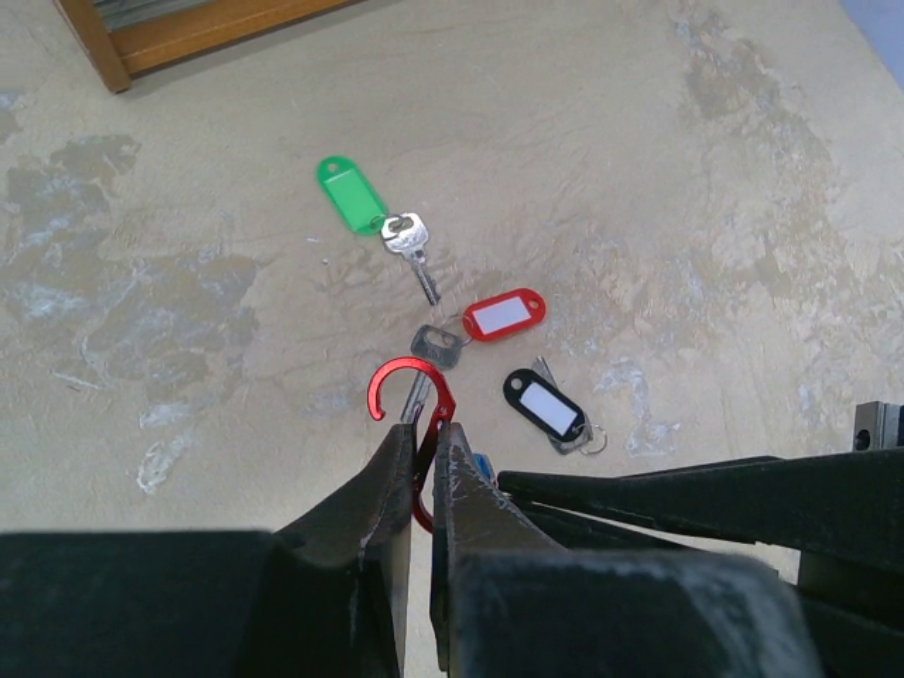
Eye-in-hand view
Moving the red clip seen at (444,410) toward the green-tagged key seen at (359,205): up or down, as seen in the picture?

Up

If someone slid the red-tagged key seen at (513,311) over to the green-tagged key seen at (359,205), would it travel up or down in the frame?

Up

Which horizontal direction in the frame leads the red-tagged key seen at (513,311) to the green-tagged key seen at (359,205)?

Left

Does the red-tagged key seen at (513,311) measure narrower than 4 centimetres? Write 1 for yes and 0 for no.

1

